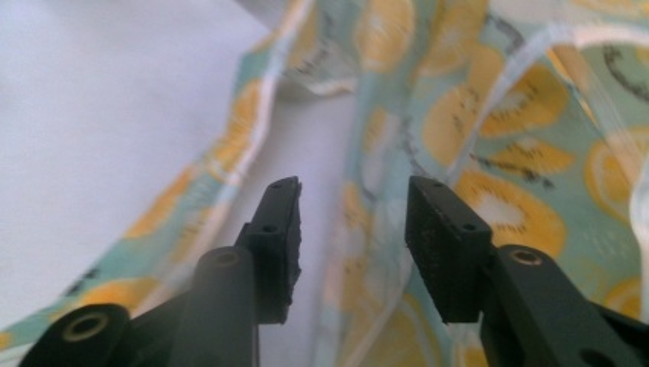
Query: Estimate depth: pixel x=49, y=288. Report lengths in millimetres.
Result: Roughly 129 millimetres.
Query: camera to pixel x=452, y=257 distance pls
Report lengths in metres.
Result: Maybe 0.07 metres.
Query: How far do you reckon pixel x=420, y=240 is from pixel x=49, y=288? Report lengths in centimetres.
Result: 14 centimetres
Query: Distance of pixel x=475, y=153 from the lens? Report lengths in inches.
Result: About 6 inches.
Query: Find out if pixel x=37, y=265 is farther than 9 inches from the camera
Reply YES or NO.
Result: NO
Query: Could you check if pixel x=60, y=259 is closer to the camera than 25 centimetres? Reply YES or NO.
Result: YES
